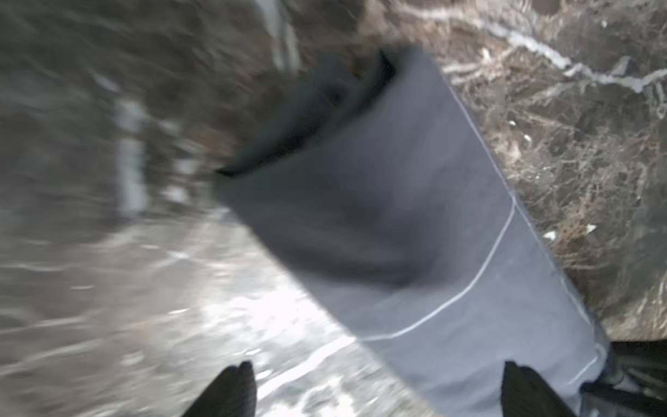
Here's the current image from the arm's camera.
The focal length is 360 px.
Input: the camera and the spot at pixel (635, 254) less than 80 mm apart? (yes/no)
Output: No
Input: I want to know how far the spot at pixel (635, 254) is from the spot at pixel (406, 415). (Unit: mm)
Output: 164 mm
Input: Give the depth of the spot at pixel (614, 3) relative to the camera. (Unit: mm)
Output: 155 mm
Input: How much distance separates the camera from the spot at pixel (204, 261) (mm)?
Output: 149 mm
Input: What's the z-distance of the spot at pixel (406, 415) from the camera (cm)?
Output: 19.2 cm
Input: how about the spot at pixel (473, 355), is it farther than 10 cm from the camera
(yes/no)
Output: Yes
